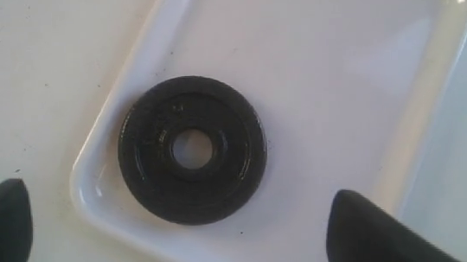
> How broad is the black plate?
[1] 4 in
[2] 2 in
1
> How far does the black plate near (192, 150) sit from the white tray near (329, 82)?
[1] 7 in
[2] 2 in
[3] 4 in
3
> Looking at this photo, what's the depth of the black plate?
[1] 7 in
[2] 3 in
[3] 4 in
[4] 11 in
4
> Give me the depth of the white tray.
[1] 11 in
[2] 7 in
1
